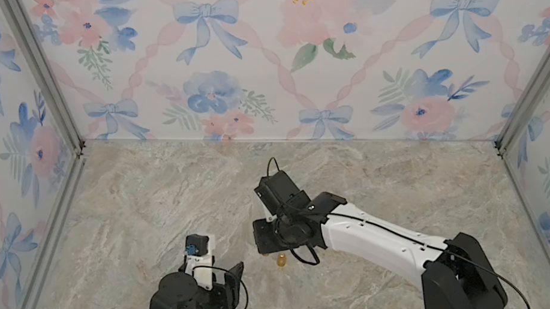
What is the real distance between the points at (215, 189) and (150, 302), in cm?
52.9
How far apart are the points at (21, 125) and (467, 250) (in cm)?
95.1
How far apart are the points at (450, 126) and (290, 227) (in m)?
0.74
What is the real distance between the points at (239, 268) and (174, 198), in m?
0.37
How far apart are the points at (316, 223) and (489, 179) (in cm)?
70.4
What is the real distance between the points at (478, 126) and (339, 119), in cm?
39.2
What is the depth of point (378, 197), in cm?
112.1
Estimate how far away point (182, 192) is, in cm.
113.0
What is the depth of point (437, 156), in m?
1.21
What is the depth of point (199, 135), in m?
1.25
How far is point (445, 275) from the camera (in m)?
0.53
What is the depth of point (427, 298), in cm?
54.5
